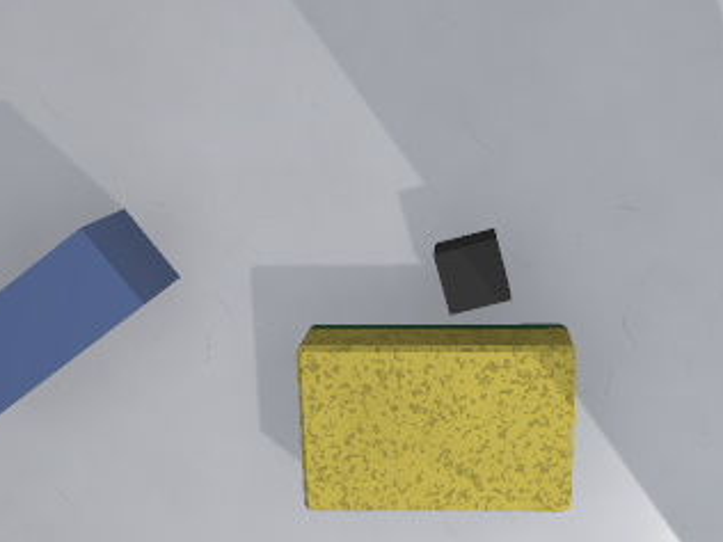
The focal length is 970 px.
The block at pixel (40,321) is how far from the camera? ~36.3 centimetres.
Estimate the distance between the camera and the cube at pixel (472,271). ~36.4 centimetres.
Checking: how far is the sponge at pixel (438,417) from my camera right now? ~36.8 centimetres.
